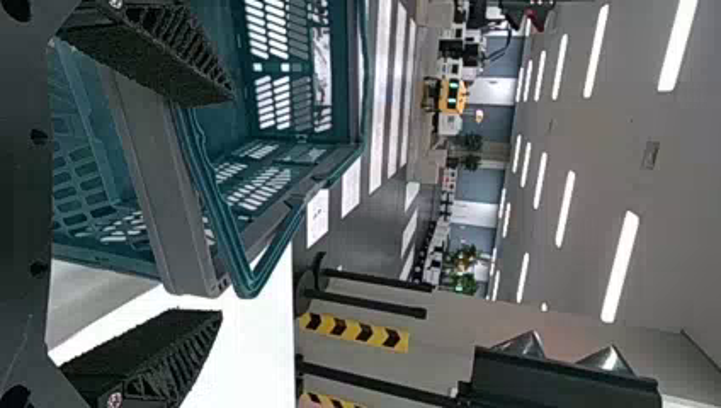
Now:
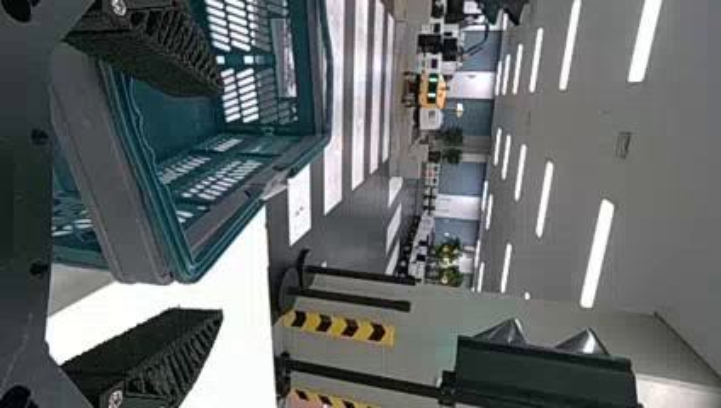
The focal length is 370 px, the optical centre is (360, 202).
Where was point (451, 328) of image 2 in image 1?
[466, 338]
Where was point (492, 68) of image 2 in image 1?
[513, 75]
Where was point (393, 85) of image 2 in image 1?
[413, 90]
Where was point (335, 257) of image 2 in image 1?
[350, 261]
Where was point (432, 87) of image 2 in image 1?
[452, 93]
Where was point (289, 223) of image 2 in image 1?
[308, 226]
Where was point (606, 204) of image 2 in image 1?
[630, 216]
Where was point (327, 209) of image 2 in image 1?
[344, 213]
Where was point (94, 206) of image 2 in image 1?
[151, 217]
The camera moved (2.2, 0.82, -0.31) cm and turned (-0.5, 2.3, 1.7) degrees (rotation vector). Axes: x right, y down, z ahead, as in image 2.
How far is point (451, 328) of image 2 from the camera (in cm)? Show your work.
In image 1: (466, 338)
Lens distortion: small
With the camera's turn undone = (466, 338) rotated by (0.5, -2.3, -1.7) degrees = (454, 330)
Disparity in x = 454 - 451 = 3 px, too small to triangulate
Depth by eye ≈ 254.6 cm
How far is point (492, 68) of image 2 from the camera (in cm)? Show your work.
In image 1: (513, 75)
Lens distortion: small
With the camera's turn undone = (513, 75) rotated by (0.5, -2.3, -1.7) degrees = (493, 69)
Disparity in x = 493 - 492 = 1 px, too small to triangulate
Depth by eye ≈ 1243.3 cm
